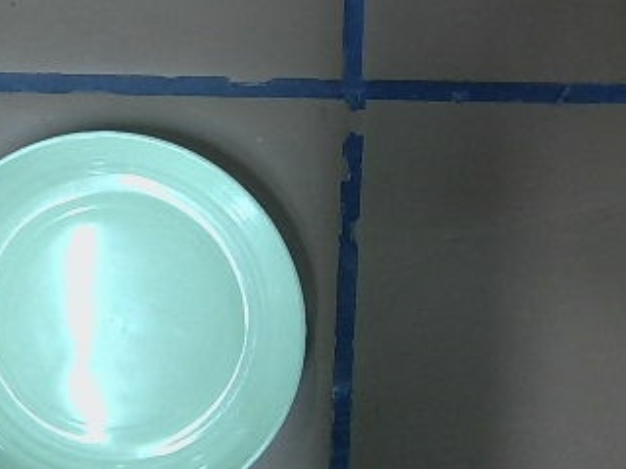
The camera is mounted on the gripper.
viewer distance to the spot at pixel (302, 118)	47.1 centimeters
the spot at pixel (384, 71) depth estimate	47.1 centimeters
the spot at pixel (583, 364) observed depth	50.1 centimeters
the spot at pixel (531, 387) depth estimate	50.1 centimeters
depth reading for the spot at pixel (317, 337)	48.9 centimeters
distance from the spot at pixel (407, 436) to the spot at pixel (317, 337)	7.3 centimeters
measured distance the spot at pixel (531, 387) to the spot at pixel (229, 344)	16.1 centimeters
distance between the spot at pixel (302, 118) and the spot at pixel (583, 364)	19.7 centimeters
